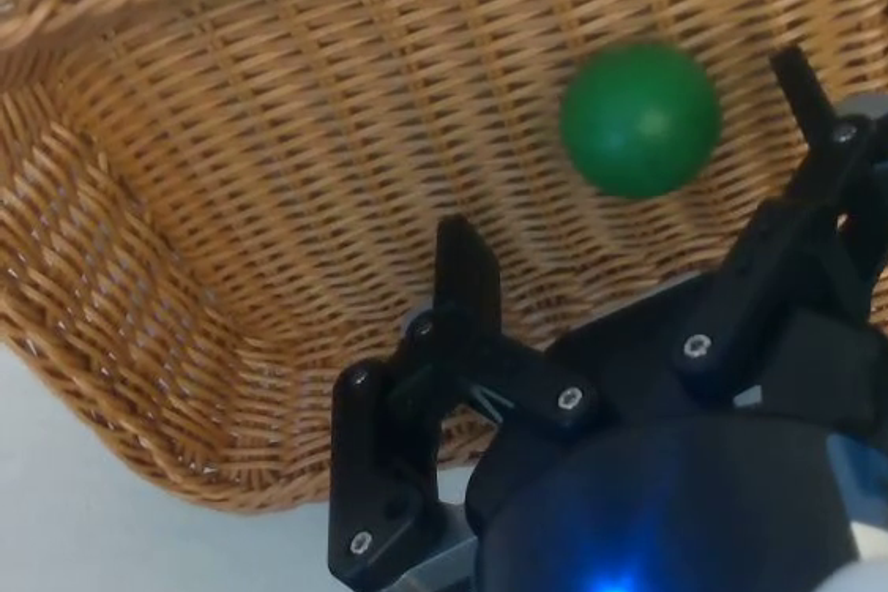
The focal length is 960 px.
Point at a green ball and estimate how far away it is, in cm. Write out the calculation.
Position in the image: (639, 109)
Edges: (560, 120), (720, 120)
Apparent size = 720 − 560 = 160 px
Real size ≈ 4.5 cm
Depth = focal length × real size / apparent size = 960 × 4.5 / 160 = 27.0 cm
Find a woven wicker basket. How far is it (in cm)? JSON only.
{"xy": [257, 89], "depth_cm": 28.8}
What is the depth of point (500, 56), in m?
0.280
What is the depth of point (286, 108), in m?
0.290
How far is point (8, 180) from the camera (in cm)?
27.6
